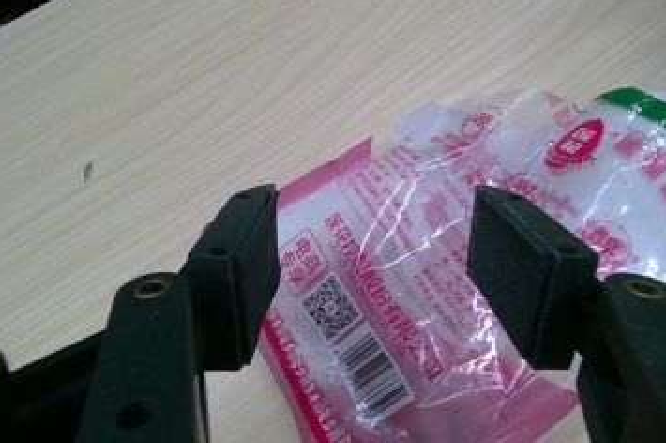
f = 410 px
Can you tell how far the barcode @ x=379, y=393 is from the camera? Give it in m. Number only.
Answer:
0.164
